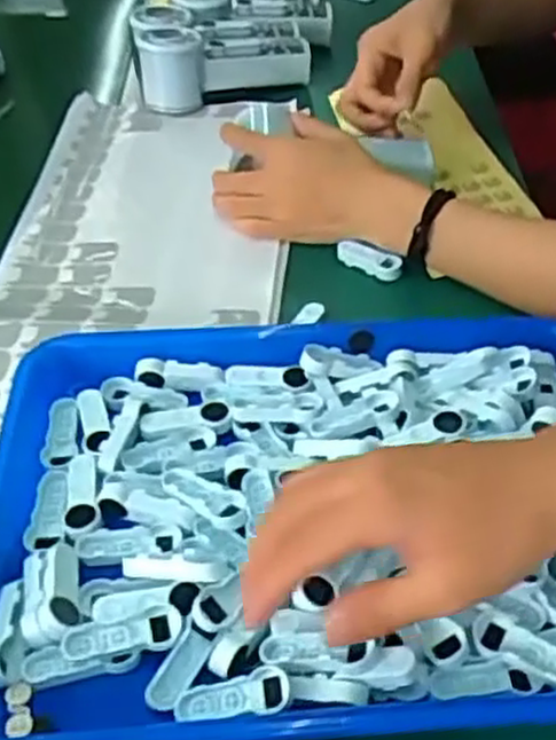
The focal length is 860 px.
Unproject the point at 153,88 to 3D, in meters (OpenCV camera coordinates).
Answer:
(-0.102, -0.232, 0.735)

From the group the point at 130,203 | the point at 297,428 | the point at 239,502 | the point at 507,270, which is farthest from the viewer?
the point at 130,203

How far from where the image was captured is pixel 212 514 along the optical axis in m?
0.424

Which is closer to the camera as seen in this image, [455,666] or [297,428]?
[455,666]

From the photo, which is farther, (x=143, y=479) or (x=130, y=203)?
(x=130, y=203)

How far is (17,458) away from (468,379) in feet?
0.820

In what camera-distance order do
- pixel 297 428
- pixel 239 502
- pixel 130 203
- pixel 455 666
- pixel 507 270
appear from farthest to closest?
pixel 130 203 → pixel 507 270 → pixel 297 428 → pixel 239 502 → pixel 455 666

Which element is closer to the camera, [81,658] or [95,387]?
[81,658]

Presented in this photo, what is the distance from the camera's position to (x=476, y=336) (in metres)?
0.504

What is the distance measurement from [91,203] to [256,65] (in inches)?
8.00

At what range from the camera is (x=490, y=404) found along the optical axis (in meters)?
0.455

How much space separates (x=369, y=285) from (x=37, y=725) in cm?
35.7

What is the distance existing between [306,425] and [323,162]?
21.2 centimetres

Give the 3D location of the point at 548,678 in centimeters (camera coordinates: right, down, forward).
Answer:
(11.6, 13.2, 35.7)

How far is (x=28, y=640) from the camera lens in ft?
1.258

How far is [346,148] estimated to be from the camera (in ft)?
1.946

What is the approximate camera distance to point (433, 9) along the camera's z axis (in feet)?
2.157

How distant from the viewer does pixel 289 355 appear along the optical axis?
0.503m

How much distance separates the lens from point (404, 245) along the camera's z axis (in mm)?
586

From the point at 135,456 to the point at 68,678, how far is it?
124mm

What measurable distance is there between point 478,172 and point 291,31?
0.829ft

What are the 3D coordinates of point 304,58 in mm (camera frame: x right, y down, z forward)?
(25, -280, 791)

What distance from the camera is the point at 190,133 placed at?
749 mm
